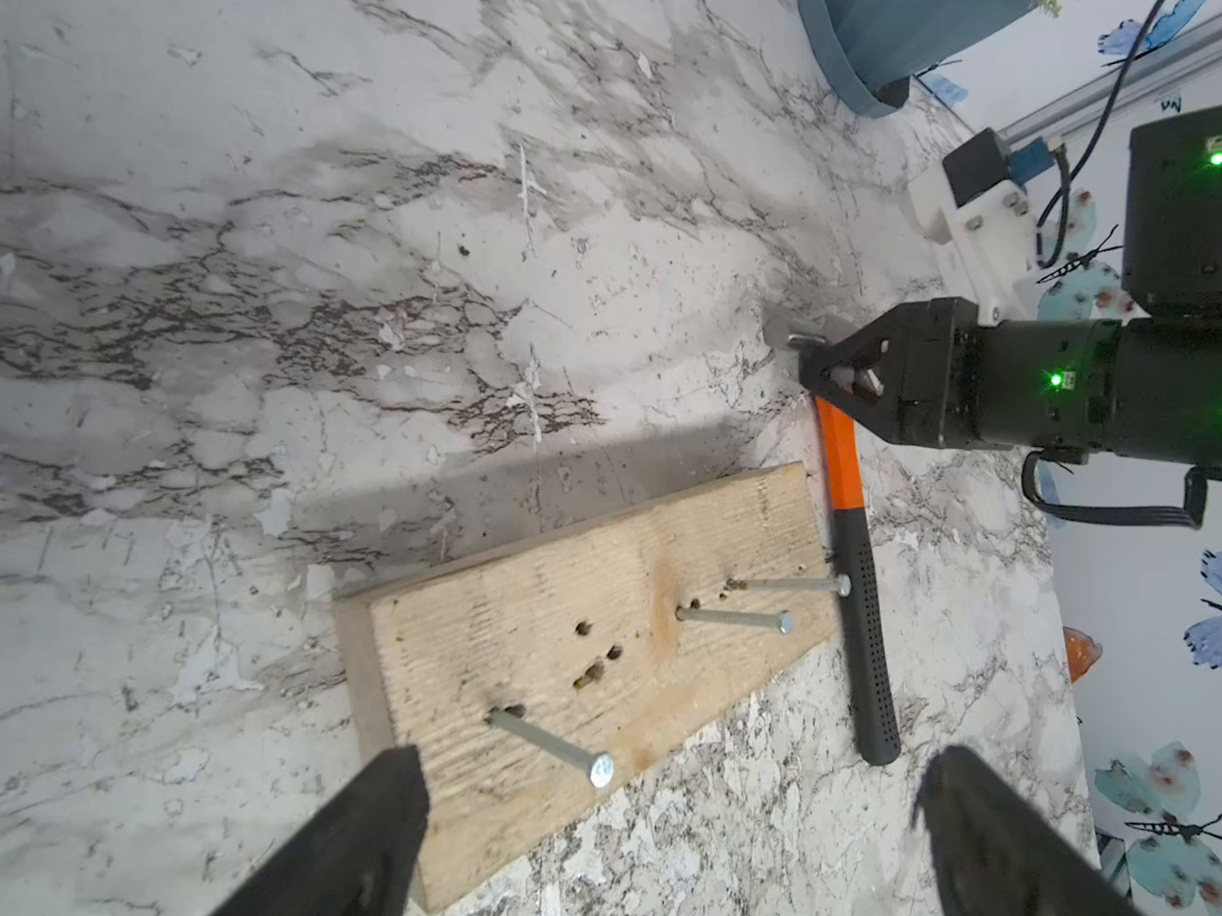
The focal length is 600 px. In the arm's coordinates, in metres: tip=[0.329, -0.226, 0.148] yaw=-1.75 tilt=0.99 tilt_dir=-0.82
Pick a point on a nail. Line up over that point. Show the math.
Nail: at (734, 619)
Going straight down, the gripper lands at: (426, 704)
Offset right in the image ≈ 0.098 m
Offset up in the image ≈ 0.019 m
Image right, in the arm's axes = (cos(yaw), sin(yaw)) = (cos(-1.75), sin(-1.75)) = (-0.178, -0.984)
Image up, in the arm's axes = (-sin(yaw), cos(yaw)) = (0.984, -0.178)
Move = offset right × image right + offset up × image up = 0.098 × (-0.178, -0.984) + 0.019 × (0.984, -0.178) = (0.001, -0.100) m
New position = tip + move = (0.329, -0.226) + (0.001, -0.100) = (0.330, -0.326) m
Distance to move = √(0.001² + (-0.100)²) = 0.100 m
Lined up to begin with (within 0.02 m)? 0.100 ≥ 0.02, so no
